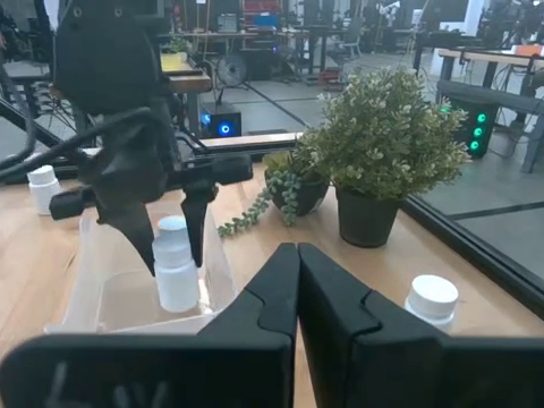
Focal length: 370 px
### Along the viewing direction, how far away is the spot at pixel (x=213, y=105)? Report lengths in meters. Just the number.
3.583

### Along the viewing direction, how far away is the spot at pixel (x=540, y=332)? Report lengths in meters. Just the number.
0.354

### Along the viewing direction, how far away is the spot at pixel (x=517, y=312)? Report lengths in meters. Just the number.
0.378

